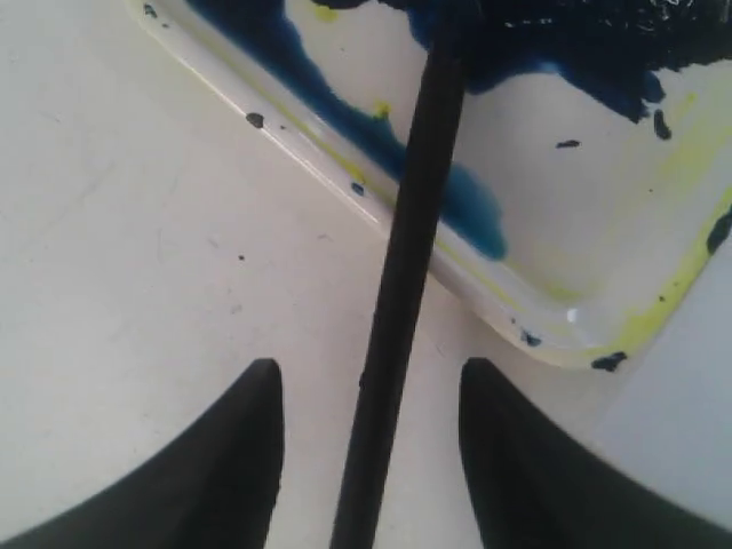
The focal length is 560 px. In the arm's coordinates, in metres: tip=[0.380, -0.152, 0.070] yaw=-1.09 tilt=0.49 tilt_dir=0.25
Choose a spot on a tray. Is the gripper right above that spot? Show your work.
Tray: at (588, 200)
Spot straight below the gripper: (350, 374)
Gap right in the picture ~ 0.075 m
Gap up in the picture ~ 0.053 m
Picture right, in the arm's axes = (cos(yaw), sin(yaw)) = (cos(-1.09), sin(-1.09)) = (0.462, -0.887)
Picture up, in the arm's axes = (-sin(yaw), cos(yaw)) = (0.887, 0.462)
Move = gap right * picture right + gap up * picture up = 0.075 * (0.462, -0.887) + 0.053 * (0.887, 0.462) = (0.082, -0.042) m
Target = tip + move = (0.380, -0.152) + (0.082, -0.042) = (0.462, -0.194) m
Length of the move = sqrt(0.082**2 + (-0.042)**2) = 0.092 m
Lined up (within 0.02 m)? 0.092 >= 0.02, so no
